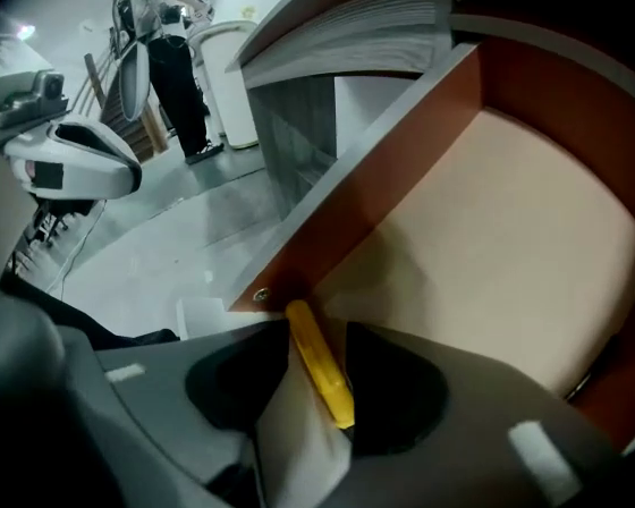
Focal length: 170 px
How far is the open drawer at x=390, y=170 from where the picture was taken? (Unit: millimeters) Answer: Approximately 81 mm
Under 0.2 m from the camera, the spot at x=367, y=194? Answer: Yes
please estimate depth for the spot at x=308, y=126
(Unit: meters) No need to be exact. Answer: Approximately 0.60 m
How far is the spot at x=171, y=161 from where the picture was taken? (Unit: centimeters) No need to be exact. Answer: Approximately 101 cm
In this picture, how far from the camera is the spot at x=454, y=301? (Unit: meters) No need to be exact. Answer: Approximately 0.08 m
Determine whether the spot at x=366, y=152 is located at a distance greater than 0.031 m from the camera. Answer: Yes
